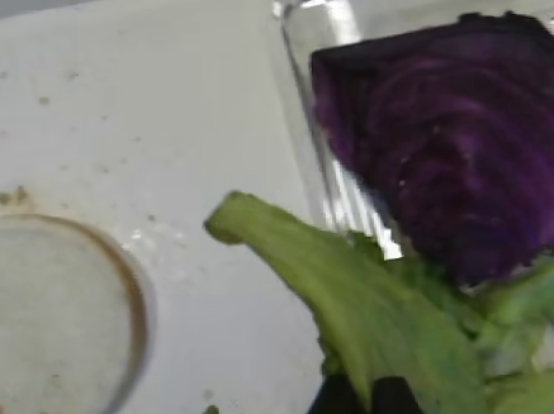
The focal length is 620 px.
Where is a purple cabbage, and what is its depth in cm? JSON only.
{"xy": [486, 127], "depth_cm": 22.2}
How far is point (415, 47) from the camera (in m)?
0.248
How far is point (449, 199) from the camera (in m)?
0.222
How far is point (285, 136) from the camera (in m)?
0.262
